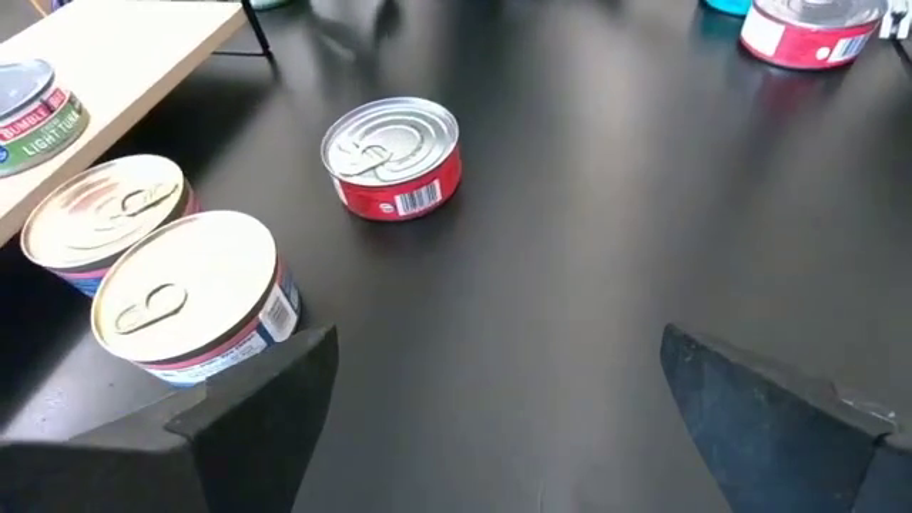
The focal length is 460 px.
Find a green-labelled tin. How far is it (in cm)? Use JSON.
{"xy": [43, 113], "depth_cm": 28.7}
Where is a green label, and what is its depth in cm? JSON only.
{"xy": [43, 141], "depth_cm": 28.9}
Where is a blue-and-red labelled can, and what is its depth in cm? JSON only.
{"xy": [197, 299], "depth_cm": 20.9}
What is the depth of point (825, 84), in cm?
33.2
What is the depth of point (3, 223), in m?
0.267
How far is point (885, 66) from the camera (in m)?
0.338
